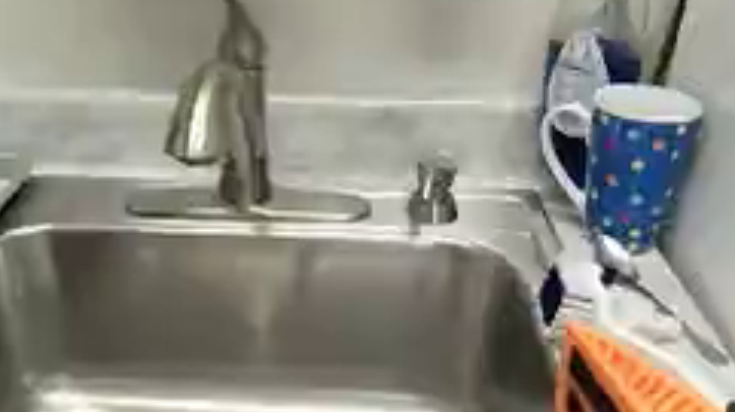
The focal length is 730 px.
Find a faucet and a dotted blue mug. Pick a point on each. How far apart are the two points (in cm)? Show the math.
Faucet: at (221, 102), depth: about 54.1 cm
Dotted blue mug: at (641, 126), depth: about 63.1 cm
Gap across the image: about 36.0 cm
Depth gap = 63.1 - 54.1 = 9.0 cm
Total distance = sqrt(gap across the image^2 + depth gap^2) = sqrt(36.0^2 + 9.0^2) = 37.1 cm
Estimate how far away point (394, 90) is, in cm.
83.1
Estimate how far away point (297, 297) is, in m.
0.765
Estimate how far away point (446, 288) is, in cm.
73.3
